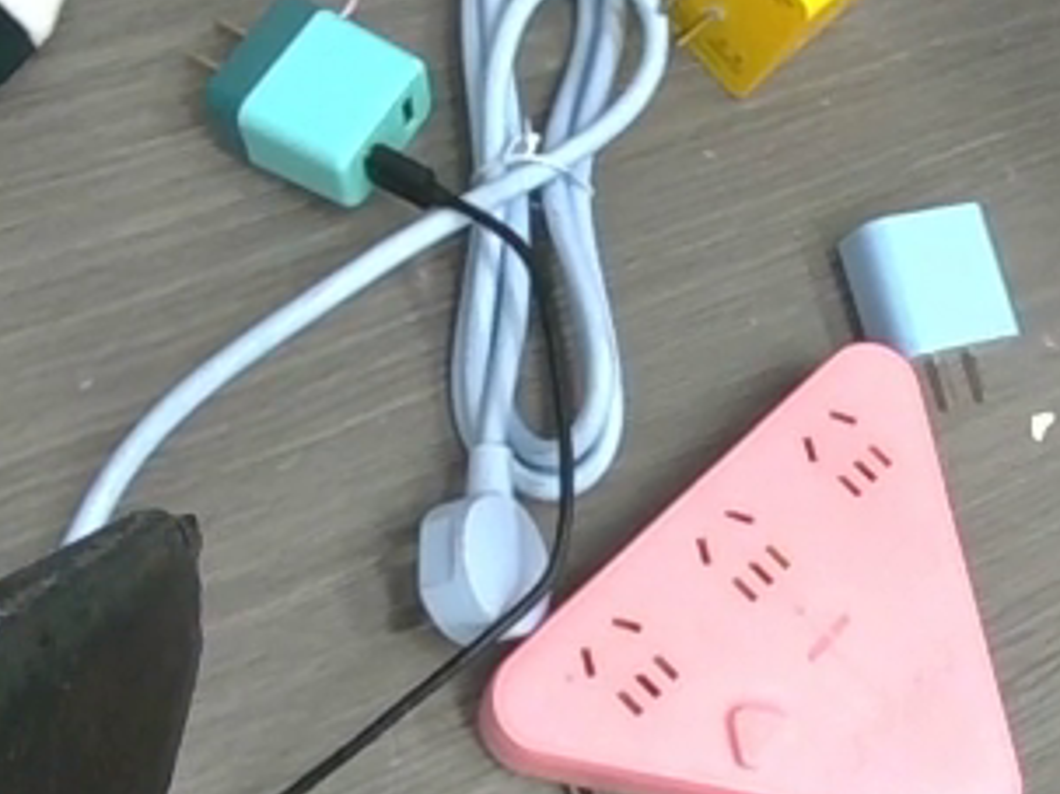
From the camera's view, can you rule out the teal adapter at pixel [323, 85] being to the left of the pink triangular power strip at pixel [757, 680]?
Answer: No
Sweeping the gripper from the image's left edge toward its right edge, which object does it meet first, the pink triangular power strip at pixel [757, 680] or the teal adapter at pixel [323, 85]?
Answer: The teal adapter
